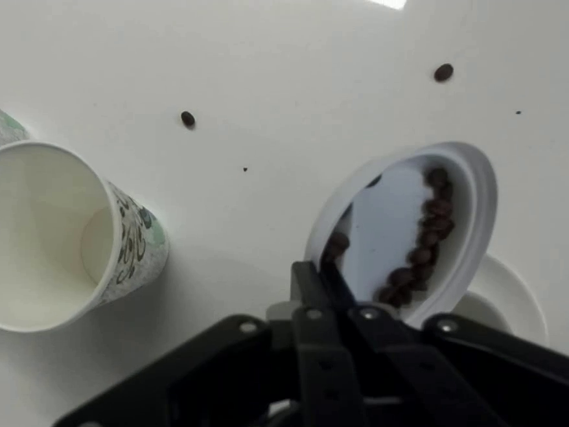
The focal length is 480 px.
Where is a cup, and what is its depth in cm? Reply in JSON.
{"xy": [56, 245], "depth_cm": 29.5}
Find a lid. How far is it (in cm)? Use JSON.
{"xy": [373, 211], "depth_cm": 18.2}
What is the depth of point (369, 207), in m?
0.180
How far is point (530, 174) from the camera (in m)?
0.286
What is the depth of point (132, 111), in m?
0.337
